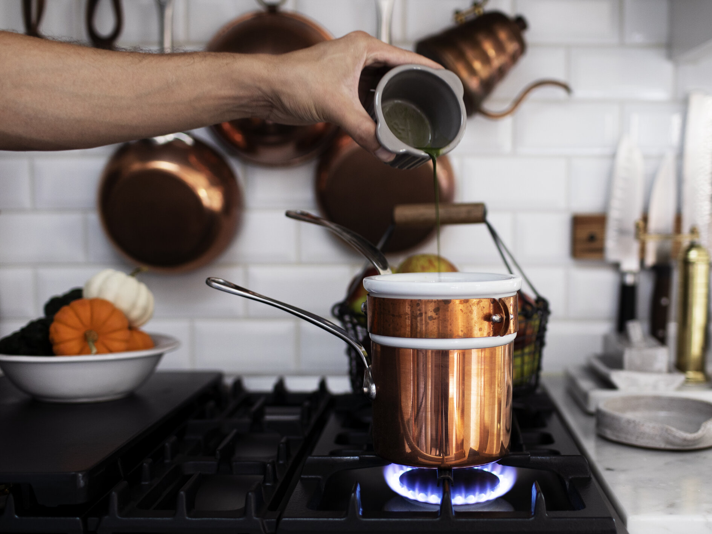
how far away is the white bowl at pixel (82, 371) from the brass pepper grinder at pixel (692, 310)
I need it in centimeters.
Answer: 82.6 centimeters.
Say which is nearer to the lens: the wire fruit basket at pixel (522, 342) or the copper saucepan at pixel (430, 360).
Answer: The copper saucepan.
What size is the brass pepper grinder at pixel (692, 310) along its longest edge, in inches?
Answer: 8.7 inches.
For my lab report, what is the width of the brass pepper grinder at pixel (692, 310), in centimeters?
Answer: 4.0 centimeters.
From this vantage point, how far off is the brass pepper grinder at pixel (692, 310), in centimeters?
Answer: 143.3 centimeters.
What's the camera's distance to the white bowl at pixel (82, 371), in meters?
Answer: 1.212 meters.
